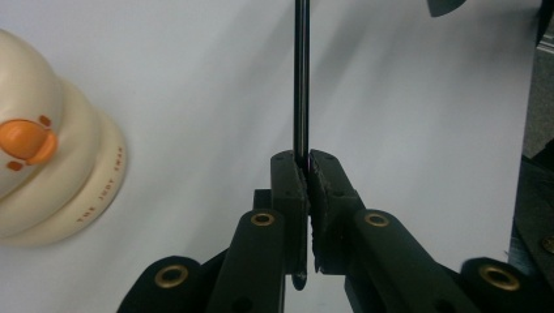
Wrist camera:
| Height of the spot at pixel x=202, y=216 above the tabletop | 0.0 cm |
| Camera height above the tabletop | 19.6 cm |
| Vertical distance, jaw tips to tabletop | 8.8 cm |
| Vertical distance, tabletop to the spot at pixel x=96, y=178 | 3.2 cm |
